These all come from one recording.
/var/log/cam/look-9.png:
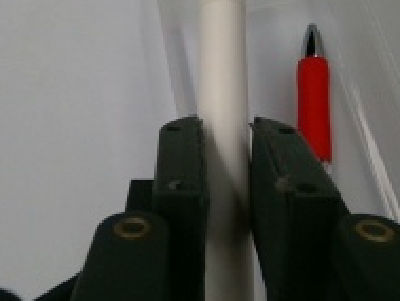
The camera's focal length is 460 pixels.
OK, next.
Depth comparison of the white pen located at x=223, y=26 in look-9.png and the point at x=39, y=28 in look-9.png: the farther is the point at x=39, y=28 in look-9.png.
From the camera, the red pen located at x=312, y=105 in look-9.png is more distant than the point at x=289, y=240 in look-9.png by 9.1 cm.
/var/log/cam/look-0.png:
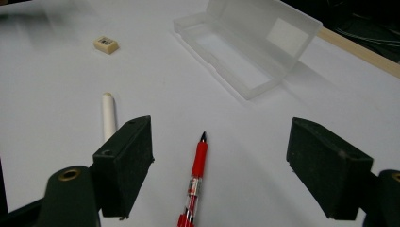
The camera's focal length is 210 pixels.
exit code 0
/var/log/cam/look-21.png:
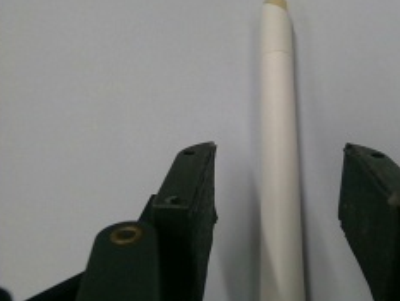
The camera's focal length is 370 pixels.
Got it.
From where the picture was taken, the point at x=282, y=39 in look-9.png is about 18.2 cm away.
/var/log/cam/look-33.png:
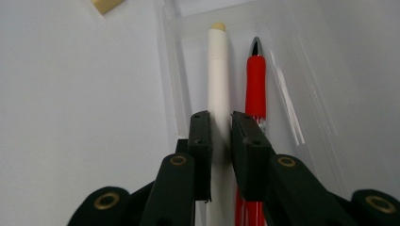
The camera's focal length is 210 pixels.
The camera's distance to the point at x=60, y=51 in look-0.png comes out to 33.1 cm.
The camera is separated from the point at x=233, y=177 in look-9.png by 8.9 cm.
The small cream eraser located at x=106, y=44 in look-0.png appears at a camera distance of 32.3 cm.
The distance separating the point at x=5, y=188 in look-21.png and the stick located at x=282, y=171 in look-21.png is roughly 10.1 cm.
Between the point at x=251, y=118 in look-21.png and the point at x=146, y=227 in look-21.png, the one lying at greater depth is the point at x=251, y=118 in look-21.png.
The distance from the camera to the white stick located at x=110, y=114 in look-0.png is 24.4 cm.
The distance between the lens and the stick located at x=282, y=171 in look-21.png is 11.9 cm.
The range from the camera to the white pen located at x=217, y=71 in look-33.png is 9.6 cm.
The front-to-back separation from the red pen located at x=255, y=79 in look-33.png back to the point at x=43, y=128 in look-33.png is 2.2 cm.
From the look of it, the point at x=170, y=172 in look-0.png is 20.7 cm from the camera.
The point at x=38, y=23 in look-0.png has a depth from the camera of 38.5 cm.
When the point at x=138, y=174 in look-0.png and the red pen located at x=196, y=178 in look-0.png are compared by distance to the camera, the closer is the point at x=138, y=174 in look-0.png.
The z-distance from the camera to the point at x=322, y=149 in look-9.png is 15.5 cm.
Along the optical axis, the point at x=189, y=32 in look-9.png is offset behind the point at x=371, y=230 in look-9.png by 11.7 cm.
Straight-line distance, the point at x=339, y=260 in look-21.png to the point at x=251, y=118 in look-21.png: 5.8 cm.
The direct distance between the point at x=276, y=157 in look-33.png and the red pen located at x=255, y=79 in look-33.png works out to 6.0 cm.
